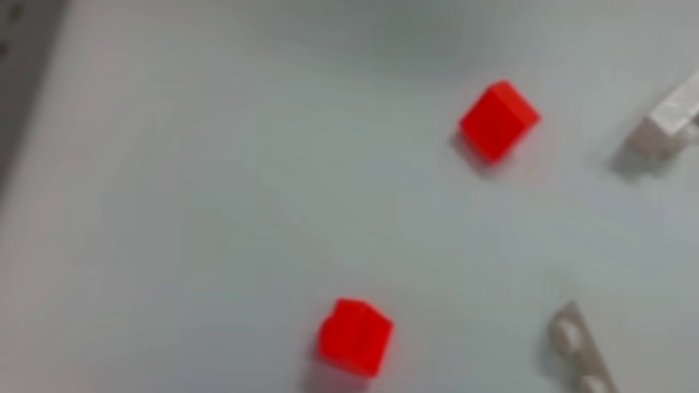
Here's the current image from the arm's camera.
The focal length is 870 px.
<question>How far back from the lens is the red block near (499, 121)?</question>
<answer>about 23.9 centimeters</answer>
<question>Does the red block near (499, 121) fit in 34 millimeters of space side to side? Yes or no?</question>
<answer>yes</answer>
